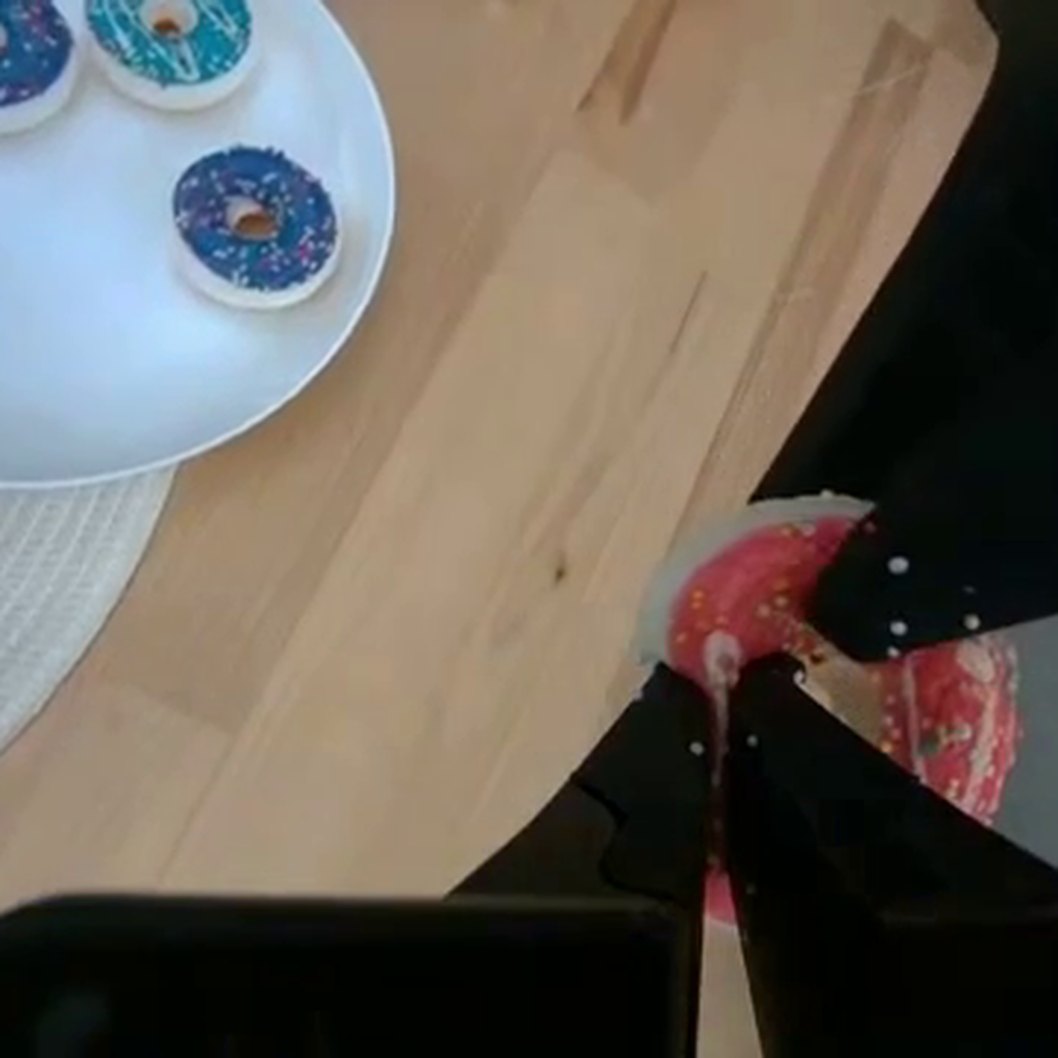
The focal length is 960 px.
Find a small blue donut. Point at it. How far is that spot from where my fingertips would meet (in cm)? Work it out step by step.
Where the fingertips would meet: at (678, 705), depth ≈ 11.0 cm
Small blue donut: at (271, 263), depth ≈ 27.5 cm
Ahead = object depth - fingertip depth = 27.5 - 11.0 = 16.5 cm
Right of the fingertips ≈ -10.3 cm
Down from the fingertips ≈ -9.9 cm
Total distance = √(ahead² + right² + down²) = √(16.5² + (-10.3)² + (-9.9)²) = 21.8 cm
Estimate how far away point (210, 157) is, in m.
0.28
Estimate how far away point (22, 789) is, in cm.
24.8
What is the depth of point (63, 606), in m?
0.26
